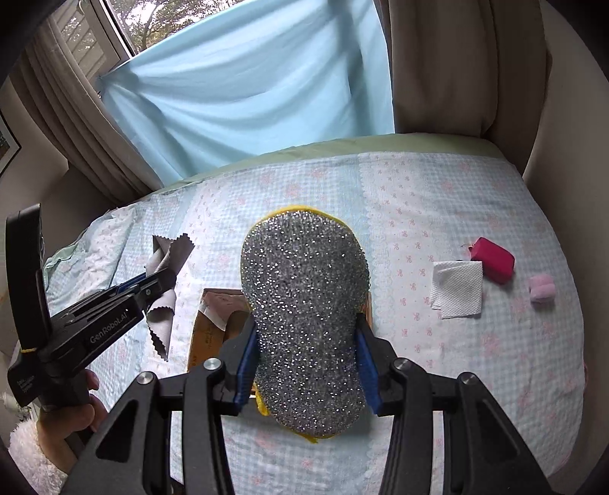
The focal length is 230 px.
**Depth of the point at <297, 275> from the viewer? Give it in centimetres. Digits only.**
10.6

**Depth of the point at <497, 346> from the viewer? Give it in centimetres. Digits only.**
31.0

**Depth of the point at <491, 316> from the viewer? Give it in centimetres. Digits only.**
34.1

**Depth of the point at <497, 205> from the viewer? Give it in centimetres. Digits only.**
43.7

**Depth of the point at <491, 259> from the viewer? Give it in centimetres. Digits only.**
35.7

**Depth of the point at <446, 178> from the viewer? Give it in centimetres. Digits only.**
52.0

